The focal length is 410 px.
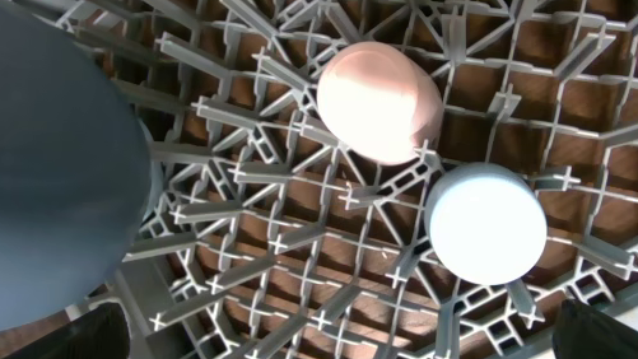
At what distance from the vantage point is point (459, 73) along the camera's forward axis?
306 mm

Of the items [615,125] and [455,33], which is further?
[615,125]

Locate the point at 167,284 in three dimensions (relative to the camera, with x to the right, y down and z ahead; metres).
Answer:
(-0.135, 0.094, 0.376)

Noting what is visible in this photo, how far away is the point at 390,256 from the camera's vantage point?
1.062 feet

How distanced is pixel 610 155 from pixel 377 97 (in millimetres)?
182

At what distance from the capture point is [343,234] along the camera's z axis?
324 mm

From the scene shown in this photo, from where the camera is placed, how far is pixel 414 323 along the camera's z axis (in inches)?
12.47

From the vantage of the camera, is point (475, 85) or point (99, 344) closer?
point (99, 344)

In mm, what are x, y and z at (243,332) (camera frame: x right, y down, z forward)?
(-65, 135, 365)

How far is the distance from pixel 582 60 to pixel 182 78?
305 mm

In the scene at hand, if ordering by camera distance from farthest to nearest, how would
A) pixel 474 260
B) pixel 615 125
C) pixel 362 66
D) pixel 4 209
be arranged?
pixel 615 125 > pixel 362 66 > pixel 474 260 > pixel 4 209

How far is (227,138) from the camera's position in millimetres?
356

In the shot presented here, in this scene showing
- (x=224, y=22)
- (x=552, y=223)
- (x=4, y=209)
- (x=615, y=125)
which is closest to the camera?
(x=4, y=209)

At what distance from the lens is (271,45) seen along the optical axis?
13.64 inches

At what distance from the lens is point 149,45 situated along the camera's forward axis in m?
0.39

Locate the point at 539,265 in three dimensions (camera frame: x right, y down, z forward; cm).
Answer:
(15.8, 6.2, 28.6)

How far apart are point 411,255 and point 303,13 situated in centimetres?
20.8

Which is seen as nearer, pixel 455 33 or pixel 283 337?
pixel 455 33

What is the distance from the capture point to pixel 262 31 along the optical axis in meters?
0.33

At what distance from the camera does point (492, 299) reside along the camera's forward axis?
0.29 m

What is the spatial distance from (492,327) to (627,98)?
18.5 centimetres

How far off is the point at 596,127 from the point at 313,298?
25.0cm

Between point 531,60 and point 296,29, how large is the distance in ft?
0.61
